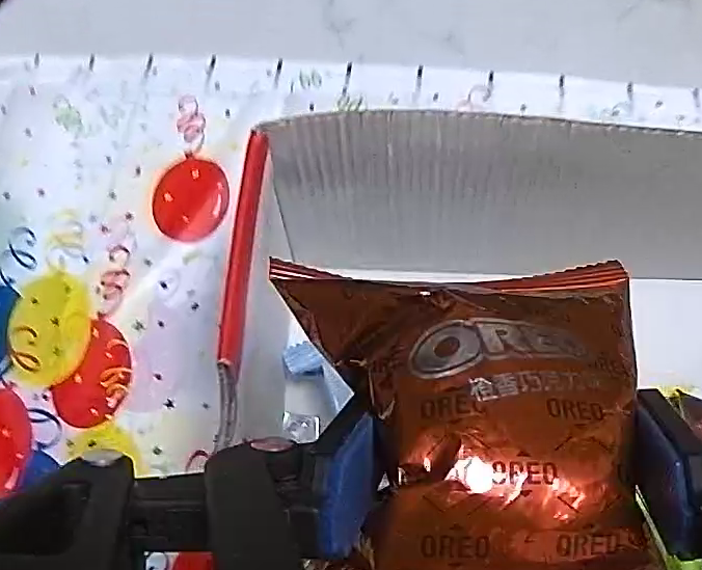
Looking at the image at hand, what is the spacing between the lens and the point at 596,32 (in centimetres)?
41.6

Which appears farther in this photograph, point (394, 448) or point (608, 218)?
point (608, 218)

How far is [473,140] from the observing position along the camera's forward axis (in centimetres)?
27.3

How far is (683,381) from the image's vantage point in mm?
326

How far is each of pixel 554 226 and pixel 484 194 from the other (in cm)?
3.8

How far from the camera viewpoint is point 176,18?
1.438 feet

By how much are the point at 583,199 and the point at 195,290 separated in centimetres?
18.1

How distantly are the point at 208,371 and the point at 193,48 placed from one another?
192 mm

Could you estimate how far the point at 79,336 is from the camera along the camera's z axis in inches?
13.99

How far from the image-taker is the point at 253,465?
0.101 m

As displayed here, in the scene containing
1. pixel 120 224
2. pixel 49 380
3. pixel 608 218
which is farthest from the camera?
pixel 120 224

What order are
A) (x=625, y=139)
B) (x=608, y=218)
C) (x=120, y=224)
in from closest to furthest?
(x=625, y=139)
(x=608, y=218)
(x=120, y=224)

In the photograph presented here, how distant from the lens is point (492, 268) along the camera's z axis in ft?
1.146

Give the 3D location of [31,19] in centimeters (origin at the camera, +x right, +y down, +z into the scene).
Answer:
(-21.1, -16.2, 44.9)

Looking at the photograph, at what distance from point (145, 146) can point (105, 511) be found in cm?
33.8

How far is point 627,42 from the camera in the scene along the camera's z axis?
41.2 cm

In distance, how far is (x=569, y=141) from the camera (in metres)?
0.267

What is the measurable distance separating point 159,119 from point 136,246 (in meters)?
0.076

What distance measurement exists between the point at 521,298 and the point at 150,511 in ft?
0.290

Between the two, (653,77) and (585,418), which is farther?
(653,77)

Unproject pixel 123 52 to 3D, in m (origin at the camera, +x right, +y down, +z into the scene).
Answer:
(-0.138, -0.131, 0.429)

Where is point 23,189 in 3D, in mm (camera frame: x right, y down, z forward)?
(-178, -47, 391)

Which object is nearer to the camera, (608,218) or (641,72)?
(608,218)
